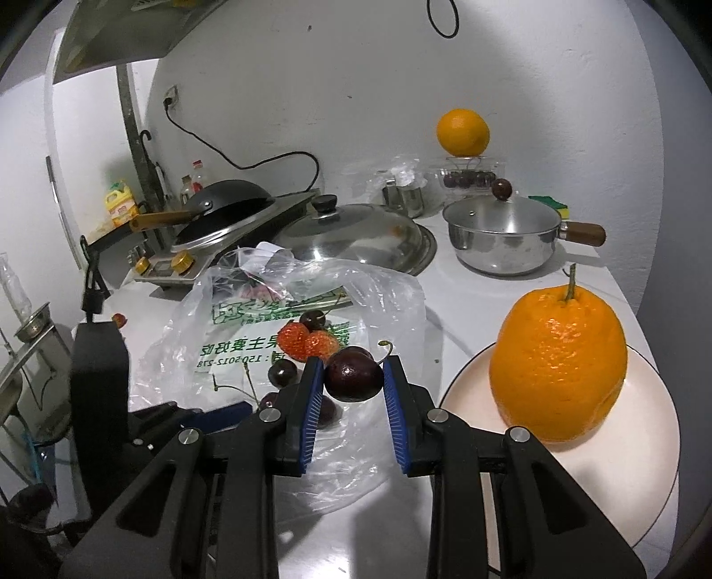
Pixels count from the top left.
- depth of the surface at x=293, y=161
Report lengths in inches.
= 27.3
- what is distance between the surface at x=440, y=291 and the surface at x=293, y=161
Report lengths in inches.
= 23.2
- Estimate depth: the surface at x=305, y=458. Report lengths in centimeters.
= 6.7
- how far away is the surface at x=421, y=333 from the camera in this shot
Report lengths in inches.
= 7.6
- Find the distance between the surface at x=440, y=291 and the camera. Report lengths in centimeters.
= 31.2
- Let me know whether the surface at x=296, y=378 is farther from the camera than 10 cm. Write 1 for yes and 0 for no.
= 1
